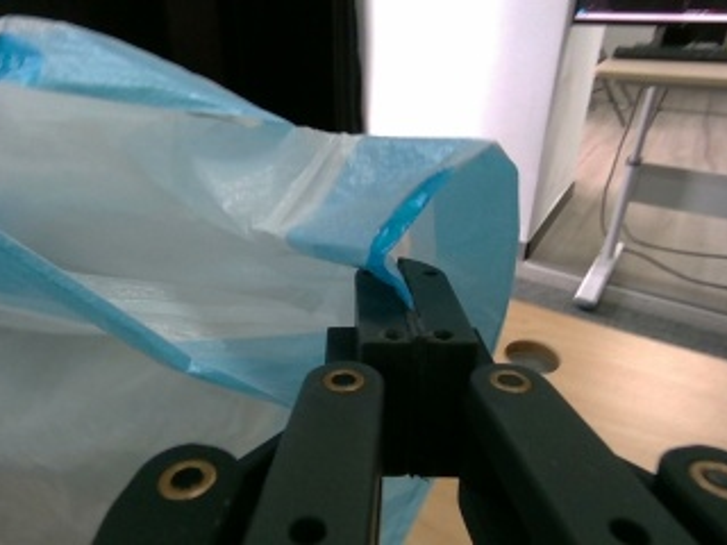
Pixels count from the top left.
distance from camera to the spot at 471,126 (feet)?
about 5.7 ft
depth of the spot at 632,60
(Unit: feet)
about 4.7 ft
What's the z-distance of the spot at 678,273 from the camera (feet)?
about 5.9 ft
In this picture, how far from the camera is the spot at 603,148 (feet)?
about 10.1 ft
